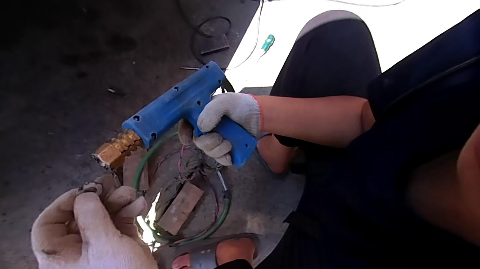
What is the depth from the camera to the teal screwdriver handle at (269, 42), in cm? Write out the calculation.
Edges: (273, 35), (263, 50)
True span across the view ≈ 7.3 cm
Span in the image = √((273 - 263)² + (50 - 35)²) = 18 px
Focal length ≈ 220 px
Depth = focal length × true span / span in the image = 220 × 7.3 / 18 = 89.2 cm
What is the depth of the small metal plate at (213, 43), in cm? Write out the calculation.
Edges: (200, 52), (229, 44)
True span across the view ≈ 12.0 cm
Span in the image = √((229 - 200)² + (52 - 44)²) = 30 px
Depth = focal length × true span / span in the image = 220 × 12.0 / 30 = 88.0 cm
